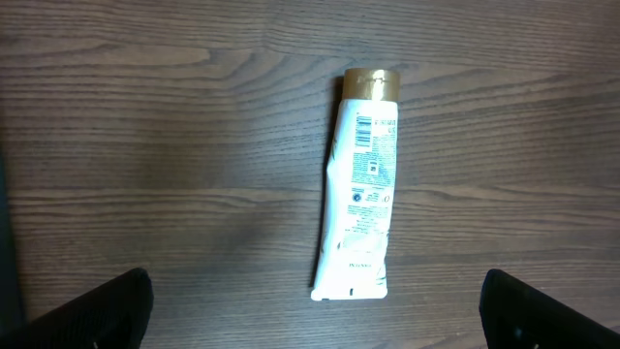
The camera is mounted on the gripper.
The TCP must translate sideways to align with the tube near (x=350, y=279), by 4 cm right.
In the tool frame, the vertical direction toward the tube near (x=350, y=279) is down.
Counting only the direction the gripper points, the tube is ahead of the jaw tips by 15 cm.
